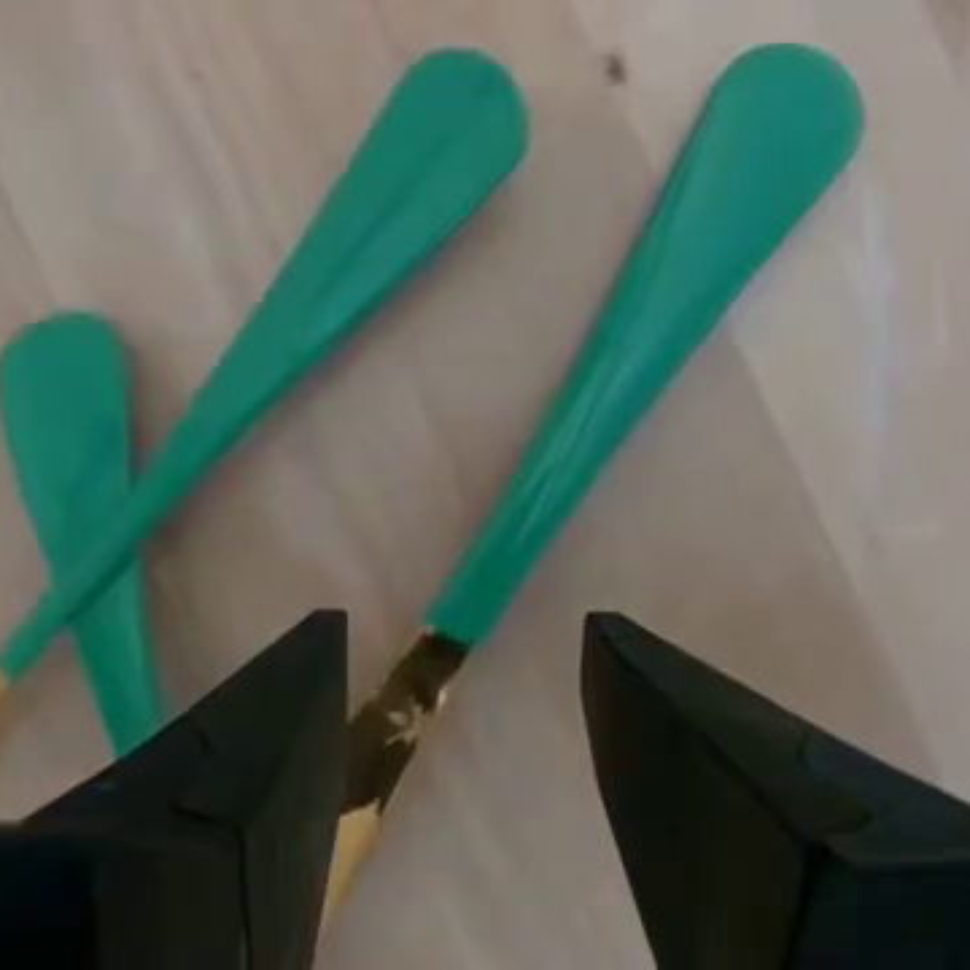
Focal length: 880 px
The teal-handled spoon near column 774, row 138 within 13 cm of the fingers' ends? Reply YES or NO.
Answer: YES
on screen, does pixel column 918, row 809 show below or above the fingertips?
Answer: below
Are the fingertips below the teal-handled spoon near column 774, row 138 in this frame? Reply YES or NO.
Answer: YES
